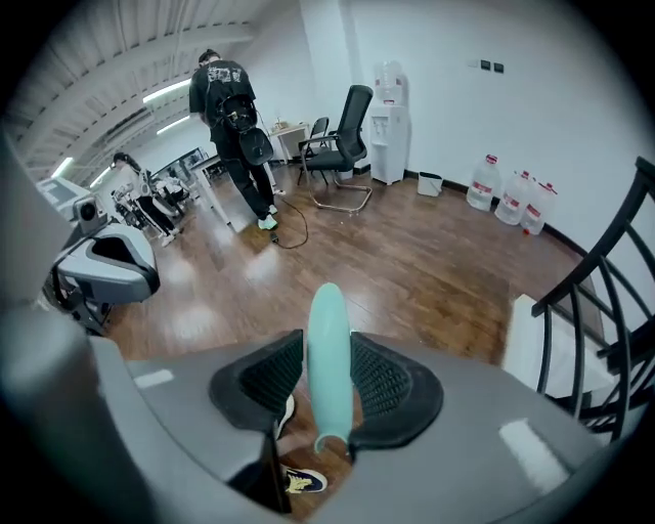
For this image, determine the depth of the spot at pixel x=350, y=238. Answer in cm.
~106.4 cm.

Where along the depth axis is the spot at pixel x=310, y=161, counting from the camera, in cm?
~115.6 cm.

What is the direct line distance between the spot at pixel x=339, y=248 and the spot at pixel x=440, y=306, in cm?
~68.1 cm.

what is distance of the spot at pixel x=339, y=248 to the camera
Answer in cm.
~102.4 cm.

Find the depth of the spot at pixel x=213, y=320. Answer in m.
~0.797 m.

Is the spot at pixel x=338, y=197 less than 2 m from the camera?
Yes.

